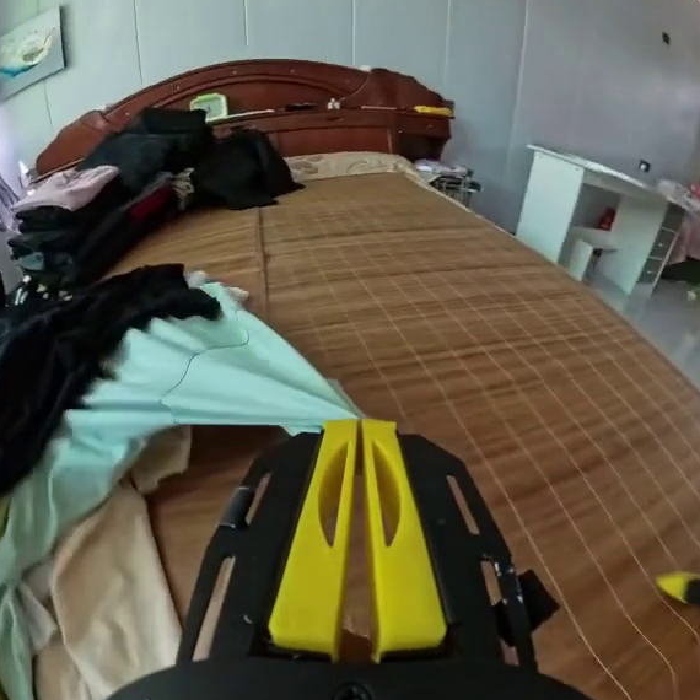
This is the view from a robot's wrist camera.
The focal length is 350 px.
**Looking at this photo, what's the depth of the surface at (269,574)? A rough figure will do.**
Close to 6 cm.

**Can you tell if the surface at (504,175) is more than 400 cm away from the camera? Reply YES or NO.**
NO

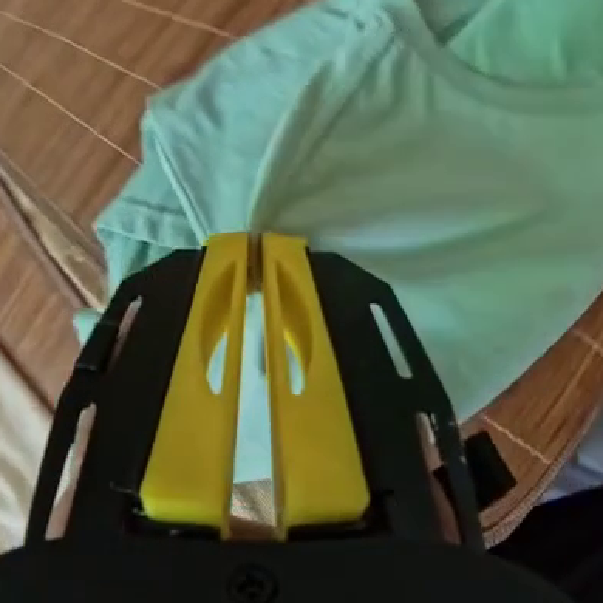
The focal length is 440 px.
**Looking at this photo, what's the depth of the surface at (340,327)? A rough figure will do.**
Close to 9 cm.

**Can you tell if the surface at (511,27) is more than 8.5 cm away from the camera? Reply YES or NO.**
YES

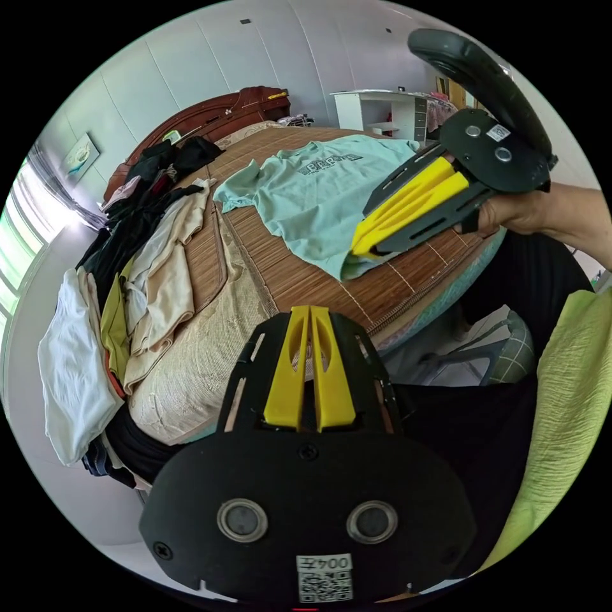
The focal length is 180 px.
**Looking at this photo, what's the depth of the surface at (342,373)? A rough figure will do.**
Close to 8 cm.

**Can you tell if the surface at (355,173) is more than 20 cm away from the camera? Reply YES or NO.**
YES

